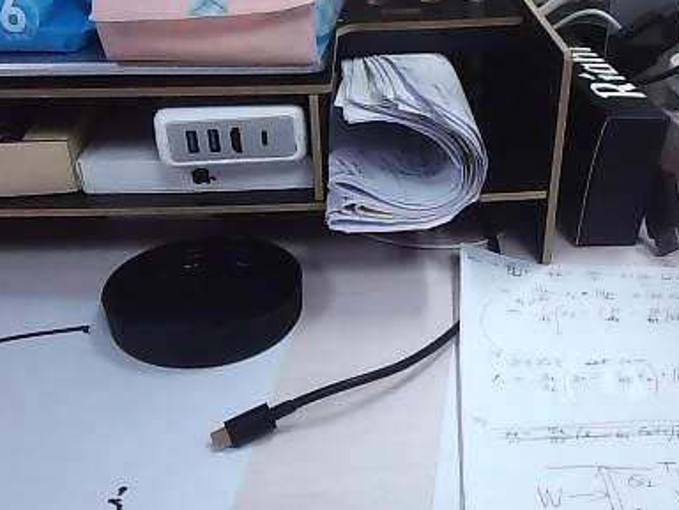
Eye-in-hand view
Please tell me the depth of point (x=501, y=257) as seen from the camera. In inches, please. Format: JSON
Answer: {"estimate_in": 17.9}
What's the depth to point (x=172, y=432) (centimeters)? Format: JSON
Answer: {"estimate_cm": 34.3}
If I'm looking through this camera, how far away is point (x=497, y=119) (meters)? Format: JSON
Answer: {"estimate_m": 0.500}
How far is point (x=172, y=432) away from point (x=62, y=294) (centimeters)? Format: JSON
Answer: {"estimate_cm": 13.6}
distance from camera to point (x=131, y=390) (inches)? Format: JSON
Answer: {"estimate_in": 14.5}
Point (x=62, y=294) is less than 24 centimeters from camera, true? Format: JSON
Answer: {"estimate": false}
